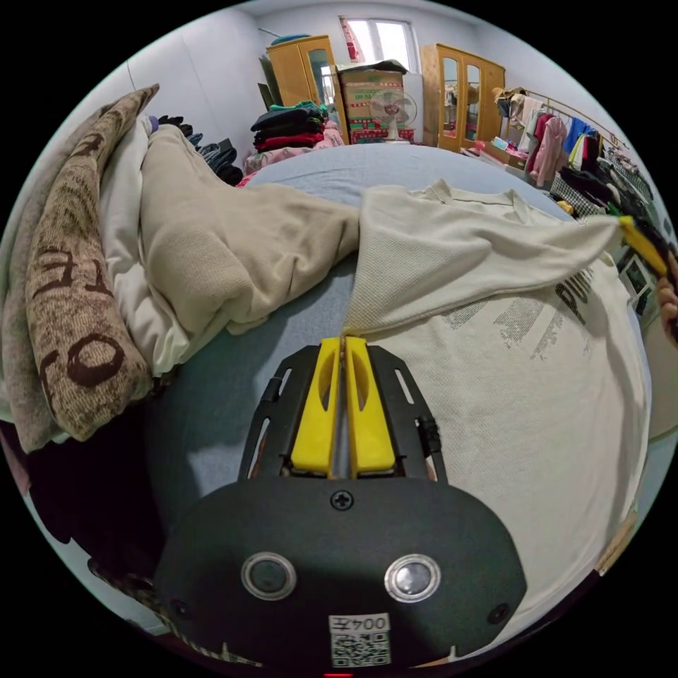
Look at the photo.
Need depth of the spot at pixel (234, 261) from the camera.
~12.0 cm
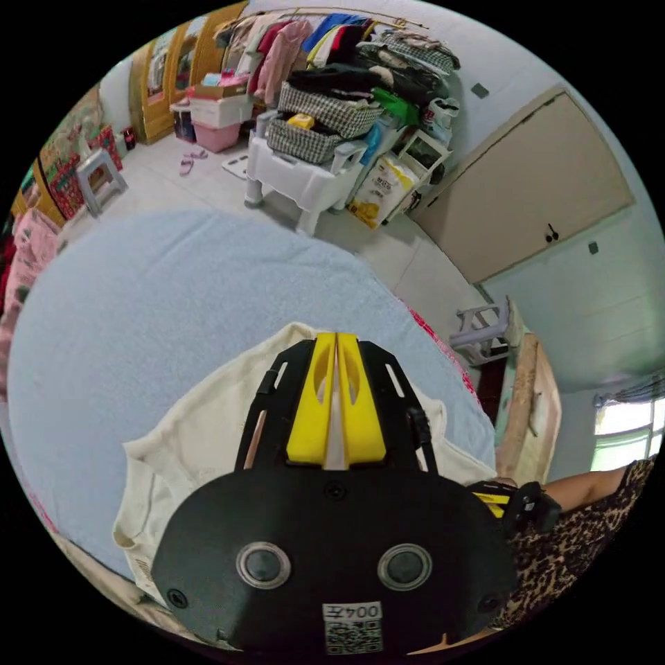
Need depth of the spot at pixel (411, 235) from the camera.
~161.7 cm
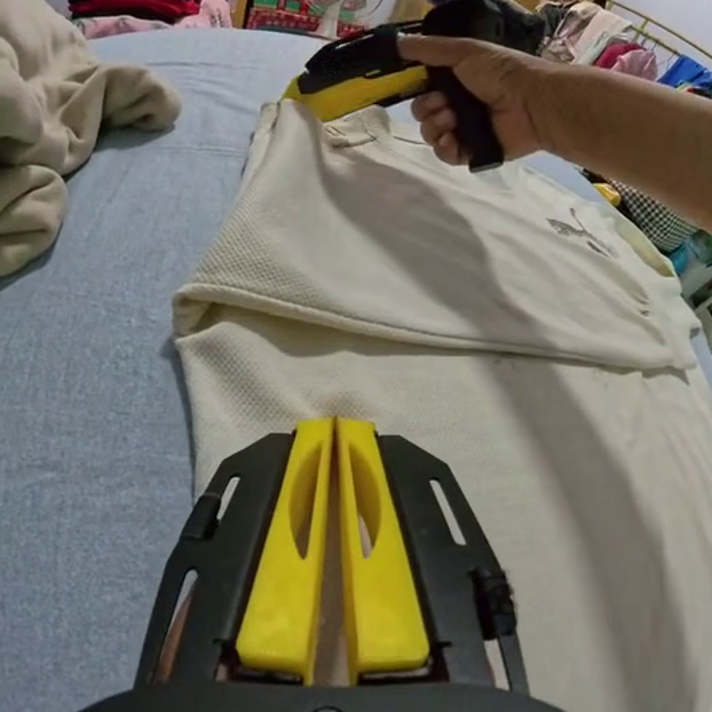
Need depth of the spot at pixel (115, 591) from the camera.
~11.3 cm
